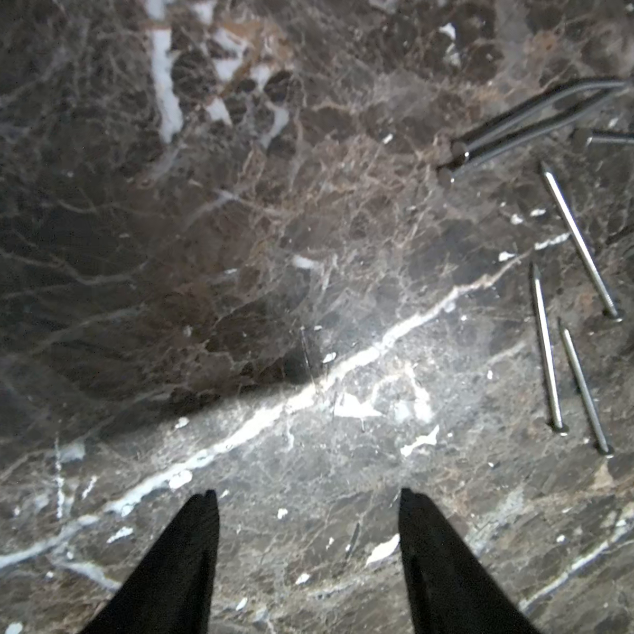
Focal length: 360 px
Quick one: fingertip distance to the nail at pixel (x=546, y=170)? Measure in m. From the fingertips, the distance to the nail at pixel (x=546, y=170) comes to 0.133 m.
